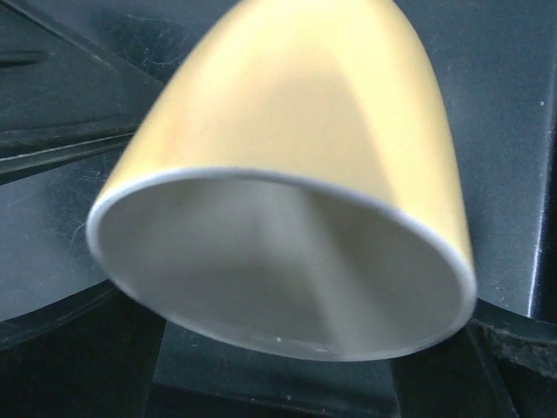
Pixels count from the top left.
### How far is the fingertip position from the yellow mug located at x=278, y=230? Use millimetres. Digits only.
42

